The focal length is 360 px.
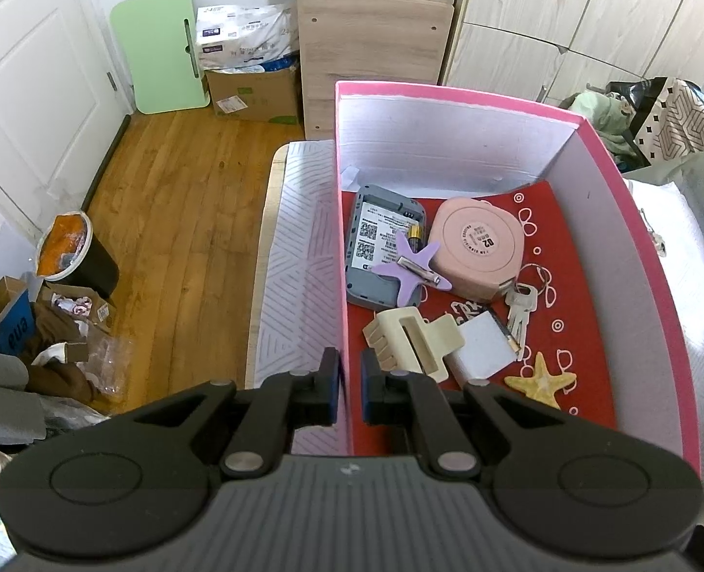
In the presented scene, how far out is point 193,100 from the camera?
4.202 ft

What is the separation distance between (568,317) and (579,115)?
0.526 feet

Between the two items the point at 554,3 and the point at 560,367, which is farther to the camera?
the point at 554,3

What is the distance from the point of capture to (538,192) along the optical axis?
10.93 inches

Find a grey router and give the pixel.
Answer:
(376, 244)

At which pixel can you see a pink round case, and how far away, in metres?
[478,249], 0.255 metres

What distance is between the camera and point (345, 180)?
0.28m

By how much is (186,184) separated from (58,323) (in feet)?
2.17

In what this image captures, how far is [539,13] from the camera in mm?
713

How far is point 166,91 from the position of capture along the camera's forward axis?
121.4cm

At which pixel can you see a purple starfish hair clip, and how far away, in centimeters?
[416,264], 25.4 centimeters

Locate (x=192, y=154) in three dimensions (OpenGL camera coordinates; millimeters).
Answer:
(-610, 499, -1217)

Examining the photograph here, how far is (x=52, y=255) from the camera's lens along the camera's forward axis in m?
0.72

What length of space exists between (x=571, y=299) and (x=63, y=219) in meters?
1.07

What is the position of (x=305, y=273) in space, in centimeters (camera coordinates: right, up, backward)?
(-3.3, 0.9, -25.4)

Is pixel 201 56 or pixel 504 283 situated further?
pixel 201 56

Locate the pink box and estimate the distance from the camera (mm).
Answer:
(652, 267), 172 mm

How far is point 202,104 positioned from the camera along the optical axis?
1.30m

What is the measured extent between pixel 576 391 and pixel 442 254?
142 millimetres

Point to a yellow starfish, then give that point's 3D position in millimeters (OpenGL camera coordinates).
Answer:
[542, 379], at (131, -65, -219)

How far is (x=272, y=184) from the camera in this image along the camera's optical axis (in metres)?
0.29
